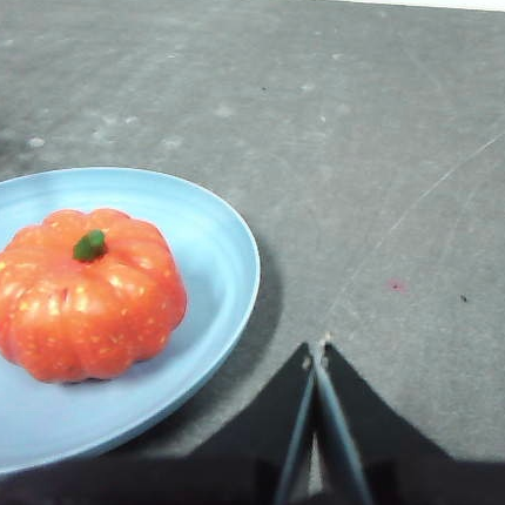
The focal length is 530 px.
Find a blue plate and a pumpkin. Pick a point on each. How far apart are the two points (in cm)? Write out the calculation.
Blue plate: pixel (2, 423), depth ≈ 22.2 cm
Pumpkin: pixel (86, 294), depth ≈ 20.5 cm
Offset in the image plane ≈ 6.9 cm
Depth offset = 22.2 - 20.5 = 1.7 cm
Straight-line distance = √(offset in the image plane² + depth offset²) = √(6.9² + 1.7²) = 7.1 cm
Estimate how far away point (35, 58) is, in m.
0.52
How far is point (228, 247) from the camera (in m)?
0.30
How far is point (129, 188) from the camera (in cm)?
32.7
